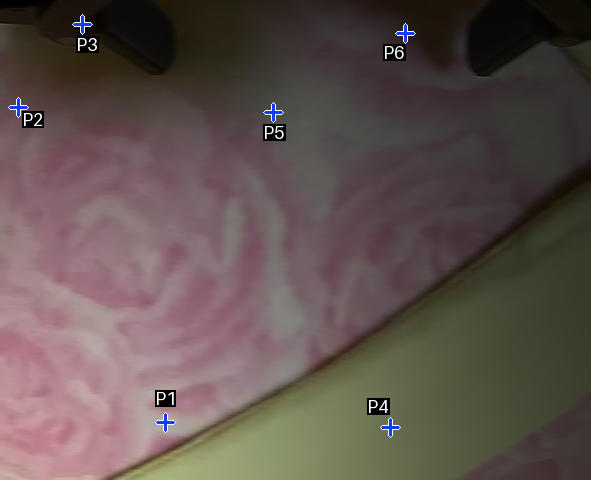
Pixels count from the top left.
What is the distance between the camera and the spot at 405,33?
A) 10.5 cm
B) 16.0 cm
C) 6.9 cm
B
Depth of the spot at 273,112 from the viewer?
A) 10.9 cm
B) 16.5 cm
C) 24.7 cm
B
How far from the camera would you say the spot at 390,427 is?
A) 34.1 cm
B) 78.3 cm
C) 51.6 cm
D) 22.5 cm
D
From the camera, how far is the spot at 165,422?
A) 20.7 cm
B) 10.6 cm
A
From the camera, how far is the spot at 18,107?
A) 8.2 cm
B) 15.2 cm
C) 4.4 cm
B
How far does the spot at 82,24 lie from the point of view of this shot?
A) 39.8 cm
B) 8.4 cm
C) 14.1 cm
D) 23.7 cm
B
